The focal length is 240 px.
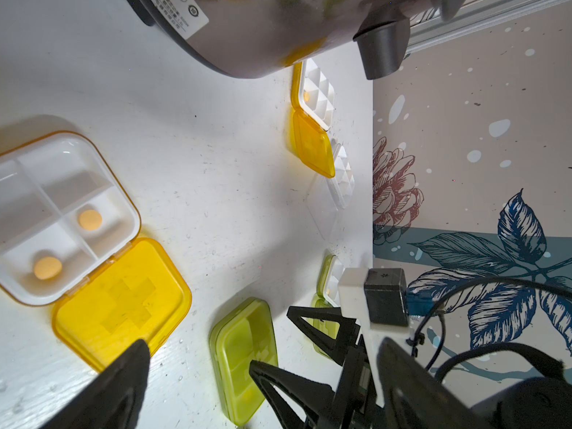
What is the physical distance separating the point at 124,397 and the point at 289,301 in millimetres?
267

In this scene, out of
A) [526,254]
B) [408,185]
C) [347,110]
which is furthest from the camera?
[408,185]

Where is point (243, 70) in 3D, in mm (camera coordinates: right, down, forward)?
(-33, -101, 178)

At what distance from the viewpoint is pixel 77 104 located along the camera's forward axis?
0.430 ft

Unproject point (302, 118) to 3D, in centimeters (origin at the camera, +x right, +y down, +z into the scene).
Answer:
(2.0, -12.1, 33.1)

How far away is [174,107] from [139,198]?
7.3cm

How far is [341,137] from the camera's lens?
0.464 metres

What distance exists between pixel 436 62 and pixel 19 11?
722 mm

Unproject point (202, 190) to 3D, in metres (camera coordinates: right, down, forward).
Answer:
(-0.074, -0.020, 0.208)

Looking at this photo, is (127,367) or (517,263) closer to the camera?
(127,367)

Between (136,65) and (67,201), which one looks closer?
(67,201)

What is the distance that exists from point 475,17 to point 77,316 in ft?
2.591

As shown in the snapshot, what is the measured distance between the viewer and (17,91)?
11.0 centimetres

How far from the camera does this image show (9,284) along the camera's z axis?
0.336ft

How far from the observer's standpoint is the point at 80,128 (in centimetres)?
13.3

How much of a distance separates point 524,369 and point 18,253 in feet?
2.587

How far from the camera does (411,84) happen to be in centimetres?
62.9

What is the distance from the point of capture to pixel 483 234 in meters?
0.560

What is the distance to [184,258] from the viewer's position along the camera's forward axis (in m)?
0.195

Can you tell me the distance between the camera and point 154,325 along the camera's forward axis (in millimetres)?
173

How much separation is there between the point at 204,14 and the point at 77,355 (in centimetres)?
20.0

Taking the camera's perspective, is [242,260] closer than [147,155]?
No

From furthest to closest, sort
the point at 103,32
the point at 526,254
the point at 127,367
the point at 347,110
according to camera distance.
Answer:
the point at 526,254
the point at 347,110
the point at 103,32
the point at 127,367
